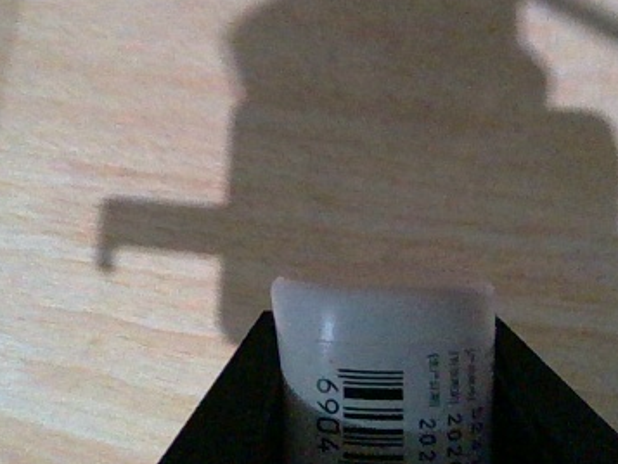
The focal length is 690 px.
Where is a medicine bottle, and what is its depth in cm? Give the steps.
Location: (383, 456)
Edges: (284, 436), (490, 436)
Span in pixels = 490 - 284 = 206 px
Real span ≈ 2.5 cm
Depth = focal length * real span / span in pixels = 690 * 2.5 / 206 = 8.4 cm
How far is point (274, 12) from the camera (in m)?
0.204
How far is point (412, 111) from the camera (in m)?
0.191
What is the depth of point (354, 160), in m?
0.192
